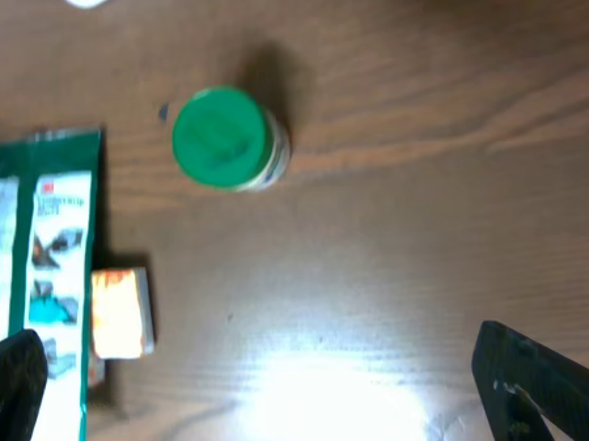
Between the green packet at <38, 224> and the image centre, which has the larger pixel x-coordinate, the centre or the object?
the centre

If a line-scan sensor read this frame column by column starting from the right edge, which would it capture first, the green lid or the green packet at <38, 224>?
the green lid

